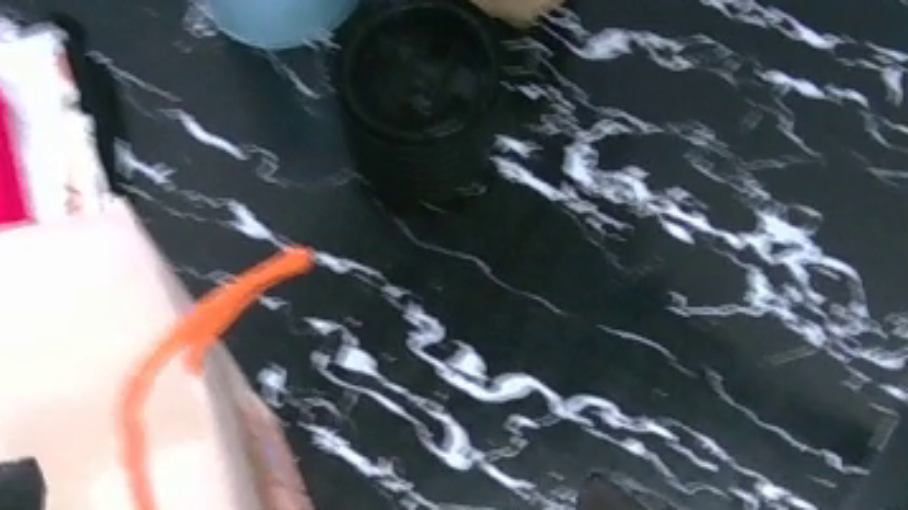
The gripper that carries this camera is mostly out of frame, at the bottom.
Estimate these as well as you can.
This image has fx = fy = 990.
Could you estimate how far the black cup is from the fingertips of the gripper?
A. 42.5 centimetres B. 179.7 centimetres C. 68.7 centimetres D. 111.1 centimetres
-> A
